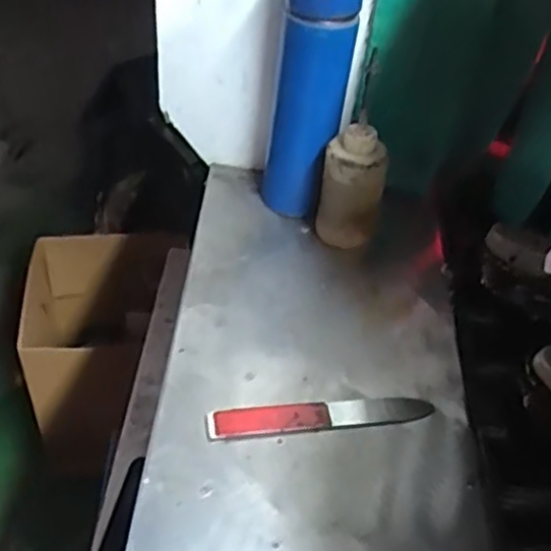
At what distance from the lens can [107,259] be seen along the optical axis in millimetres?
1258

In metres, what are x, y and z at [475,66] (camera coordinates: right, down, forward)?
(0.184, -0.193, 0.662)

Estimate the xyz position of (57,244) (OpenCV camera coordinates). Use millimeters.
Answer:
(-362, -51, 1203)

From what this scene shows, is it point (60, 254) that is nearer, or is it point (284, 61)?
point (284, 61)

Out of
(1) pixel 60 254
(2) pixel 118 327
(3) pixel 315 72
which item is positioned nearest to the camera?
(3) pixel 315 72

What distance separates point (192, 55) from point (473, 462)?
439 millimetres

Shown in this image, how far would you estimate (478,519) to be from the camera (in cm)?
47.0

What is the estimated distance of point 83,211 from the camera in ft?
5.165

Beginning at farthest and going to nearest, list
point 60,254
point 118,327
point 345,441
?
point 118,327
point 60,254
point 345,441

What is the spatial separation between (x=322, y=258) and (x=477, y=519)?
0.281 metres

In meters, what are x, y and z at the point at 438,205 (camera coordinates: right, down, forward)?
(0.165, -0.070, 0.724)

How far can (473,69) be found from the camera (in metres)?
0.664

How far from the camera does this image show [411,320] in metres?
0.602

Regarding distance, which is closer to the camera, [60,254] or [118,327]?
[60,254]

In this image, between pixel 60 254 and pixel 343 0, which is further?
pixel 60 254

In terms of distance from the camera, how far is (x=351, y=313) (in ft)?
1.994

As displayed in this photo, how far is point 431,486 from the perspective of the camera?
1.596 ft

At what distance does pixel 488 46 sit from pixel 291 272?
272 millimetres

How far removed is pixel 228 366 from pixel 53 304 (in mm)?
797

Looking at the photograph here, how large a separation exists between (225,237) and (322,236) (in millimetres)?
91

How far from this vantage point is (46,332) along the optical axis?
1294mm

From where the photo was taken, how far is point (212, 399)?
1.733 feet

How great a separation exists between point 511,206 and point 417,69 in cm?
16.1
